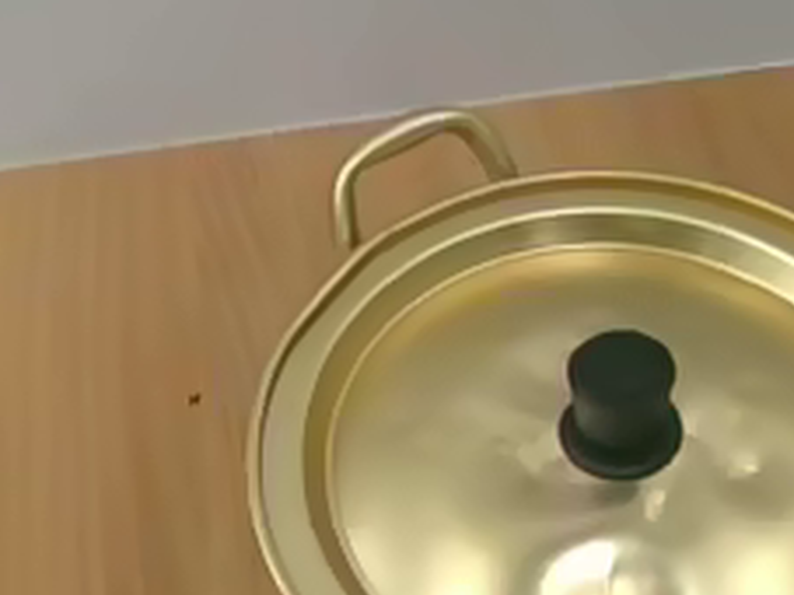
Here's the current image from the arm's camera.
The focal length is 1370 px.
the black knob span across: 0.022 metres
true length of the black knob: 0.034 metres
depth of the black knob: 0.292 metres
